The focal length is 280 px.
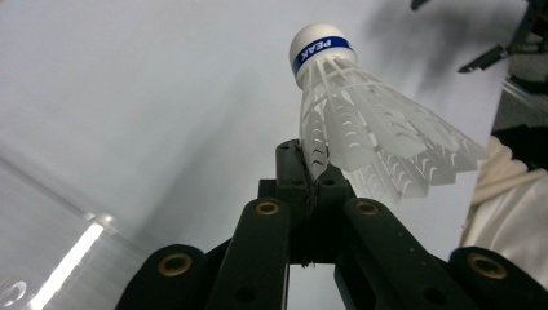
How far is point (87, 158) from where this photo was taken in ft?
0.778

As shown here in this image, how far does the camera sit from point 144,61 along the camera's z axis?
27.4 centimetres

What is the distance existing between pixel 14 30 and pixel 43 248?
0.203 meters

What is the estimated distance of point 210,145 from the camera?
0.260 meters

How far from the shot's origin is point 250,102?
0.281m

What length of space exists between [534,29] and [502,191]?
0.653 feet

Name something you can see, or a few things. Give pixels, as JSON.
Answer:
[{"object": "shuttlecock", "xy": [361, 122]}]

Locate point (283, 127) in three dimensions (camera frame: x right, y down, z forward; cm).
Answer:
(0.9, -2.8, 27.9)

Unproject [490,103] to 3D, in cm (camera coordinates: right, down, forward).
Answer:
(26.1, -6.2, 33.6)

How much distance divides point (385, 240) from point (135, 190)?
0.225 m

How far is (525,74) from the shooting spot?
4.093ft

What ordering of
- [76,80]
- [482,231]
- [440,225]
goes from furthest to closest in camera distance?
[482,231]
[440,225]
[76,80]

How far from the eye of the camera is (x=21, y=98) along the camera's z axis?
24.2cm

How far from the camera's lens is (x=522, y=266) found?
0.285m

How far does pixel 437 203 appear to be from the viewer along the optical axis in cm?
28.3

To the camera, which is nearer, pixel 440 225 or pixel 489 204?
pixel 440 225

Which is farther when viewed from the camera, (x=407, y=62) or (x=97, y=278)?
(x=407, y=62)

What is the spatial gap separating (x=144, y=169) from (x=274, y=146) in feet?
0.389
